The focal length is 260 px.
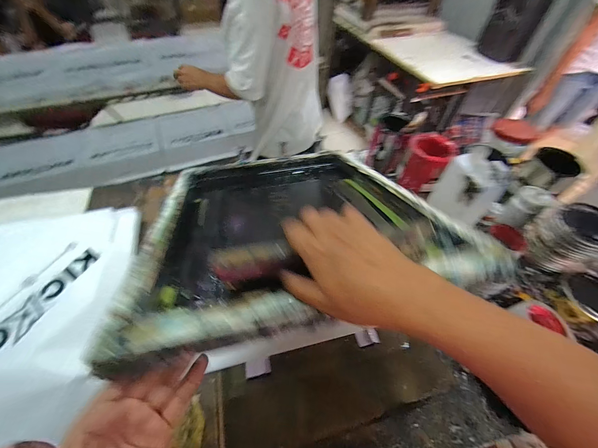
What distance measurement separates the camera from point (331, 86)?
2.401 m

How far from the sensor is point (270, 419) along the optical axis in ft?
1.387

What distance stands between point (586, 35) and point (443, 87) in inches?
24.70

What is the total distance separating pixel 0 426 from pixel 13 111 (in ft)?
5.408

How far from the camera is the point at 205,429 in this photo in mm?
407

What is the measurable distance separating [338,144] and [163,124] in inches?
64.41

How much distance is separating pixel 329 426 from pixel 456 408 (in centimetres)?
21.8

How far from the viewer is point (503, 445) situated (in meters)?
0.467

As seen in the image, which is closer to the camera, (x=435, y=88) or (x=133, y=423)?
(x=133, y=423)

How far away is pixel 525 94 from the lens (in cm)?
155.0

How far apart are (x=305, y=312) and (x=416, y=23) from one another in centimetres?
225.9

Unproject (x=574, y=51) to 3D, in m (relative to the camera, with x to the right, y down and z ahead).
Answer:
(1.401, -0.878, 1.304)

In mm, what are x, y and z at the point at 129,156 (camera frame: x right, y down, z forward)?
(-956, -378, 1441)

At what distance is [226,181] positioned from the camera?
0.695m

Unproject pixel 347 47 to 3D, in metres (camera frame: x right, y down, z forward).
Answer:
(0.415, -1.505, 2.182)

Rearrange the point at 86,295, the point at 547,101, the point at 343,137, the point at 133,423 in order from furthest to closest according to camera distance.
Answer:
the point at 343,137, the point at 547,101, the point at 86,295, the point at 133,423

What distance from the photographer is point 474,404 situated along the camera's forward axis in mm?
435

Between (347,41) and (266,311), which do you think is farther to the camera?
(347,41)

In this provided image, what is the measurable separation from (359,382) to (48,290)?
591mm

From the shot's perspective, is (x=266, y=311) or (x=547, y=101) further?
(x=547, y=101)

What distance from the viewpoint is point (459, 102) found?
1.753 metres

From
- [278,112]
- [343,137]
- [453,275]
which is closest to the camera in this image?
[453,275]

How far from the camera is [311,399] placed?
44.4 cm
